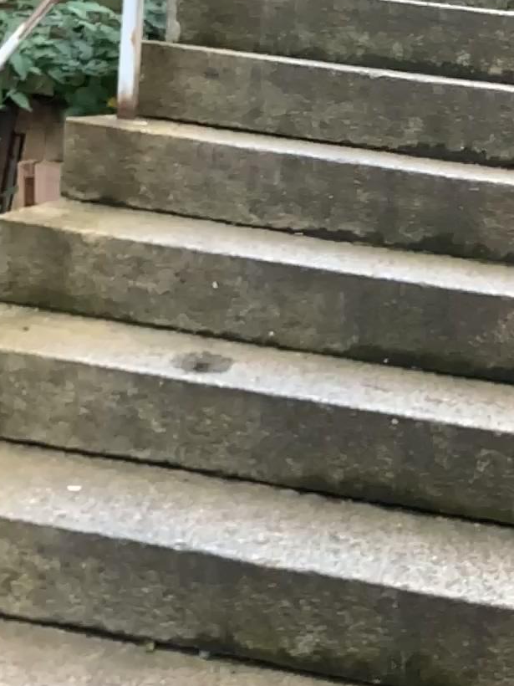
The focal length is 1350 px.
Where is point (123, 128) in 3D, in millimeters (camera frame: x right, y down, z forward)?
(-289, -465, 2998)

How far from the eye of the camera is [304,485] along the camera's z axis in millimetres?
2245

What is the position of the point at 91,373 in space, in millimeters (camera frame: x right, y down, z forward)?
(-278, 52, 2306)

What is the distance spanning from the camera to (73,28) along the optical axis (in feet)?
12.7

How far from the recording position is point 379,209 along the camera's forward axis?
9.11 ft

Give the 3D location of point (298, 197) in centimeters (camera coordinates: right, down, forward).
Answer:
(9, -30, 282)

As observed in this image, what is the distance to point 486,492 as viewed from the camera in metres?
2.16

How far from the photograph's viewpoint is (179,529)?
2.02 m

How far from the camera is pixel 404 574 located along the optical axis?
1956 mm

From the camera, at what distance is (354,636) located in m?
1.93

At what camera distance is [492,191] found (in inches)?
109

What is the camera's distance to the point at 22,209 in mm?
2724
